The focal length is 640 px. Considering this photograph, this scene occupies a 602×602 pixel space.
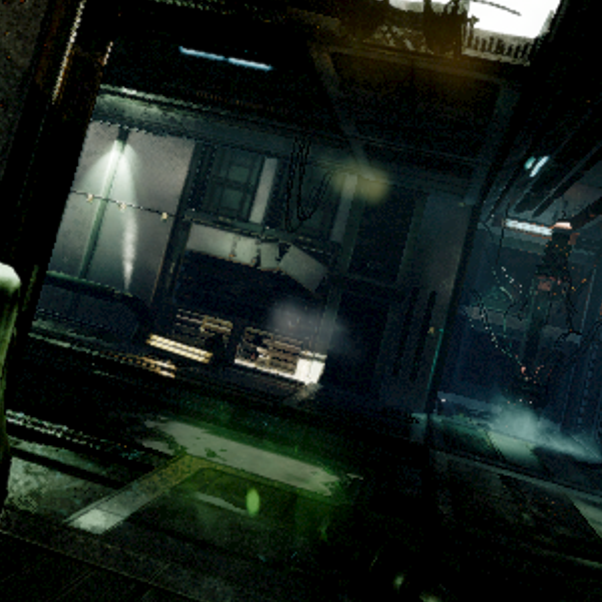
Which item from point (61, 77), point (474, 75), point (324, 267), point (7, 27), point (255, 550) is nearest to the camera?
point (7, 27)

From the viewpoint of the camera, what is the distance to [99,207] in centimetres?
1431

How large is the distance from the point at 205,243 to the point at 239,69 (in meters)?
4.95

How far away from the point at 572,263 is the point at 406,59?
447 inches

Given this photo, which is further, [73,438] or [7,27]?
[73,438]

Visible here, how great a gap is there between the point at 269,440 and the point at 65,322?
19.7 ft

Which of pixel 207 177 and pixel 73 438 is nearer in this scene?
pixel 73 438

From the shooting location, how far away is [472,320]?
16.2 metres

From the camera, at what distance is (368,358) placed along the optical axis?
42.4 feet

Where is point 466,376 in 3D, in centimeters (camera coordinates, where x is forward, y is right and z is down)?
(1622, 421, 183)

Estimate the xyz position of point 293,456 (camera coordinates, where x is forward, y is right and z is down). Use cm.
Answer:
(924, -8, 213)

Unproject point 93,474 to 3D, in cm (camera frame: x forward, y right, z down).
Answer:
(541, -165, 136)

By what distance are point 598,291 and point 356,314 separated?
693cm

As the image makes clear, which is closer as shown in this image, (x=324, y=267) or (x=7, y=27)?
(x=7, y=27)

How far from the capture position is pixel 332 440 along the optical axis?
9529 mm

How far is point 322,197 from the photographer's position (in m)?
12.5

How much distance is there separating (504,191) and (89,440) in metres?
9.12

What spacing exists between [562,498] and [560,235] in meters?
7.01

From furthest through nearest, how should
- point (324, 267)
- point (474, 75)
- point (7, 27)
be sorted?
point (324, 267)
point (474, 75)
point (7, 27)

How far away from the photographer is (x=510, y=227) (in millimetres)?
15534

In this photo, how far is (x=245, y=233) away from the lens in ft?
44.8

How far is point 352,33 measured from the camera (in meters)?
5.98

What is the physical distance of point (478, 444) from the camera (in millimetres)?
10682
